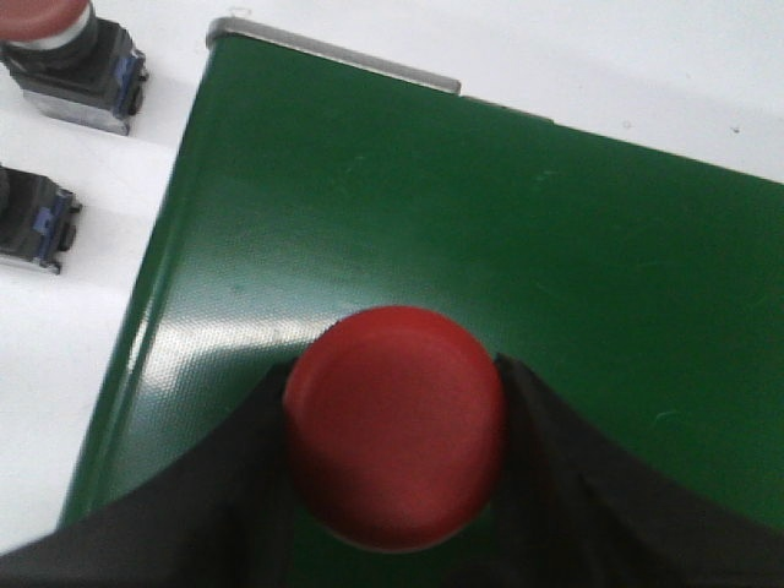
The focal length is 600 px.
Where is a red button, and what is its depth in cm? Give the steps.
Position in the image: (396, 407)
Endpoints: (387, 308), (404, 550)
Apparent size = sqrt((404 - 387)^2 + (550 - 308)^2) = 243 px
True size: about 4.2 cm
Depth = focal length * true size / apparent size = 600 * 4.2 / 243 = 10.4 cm
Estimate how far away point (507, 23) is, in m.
0.281
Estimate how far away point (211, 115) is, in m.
0.179
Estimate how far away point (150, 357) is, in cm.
16.2
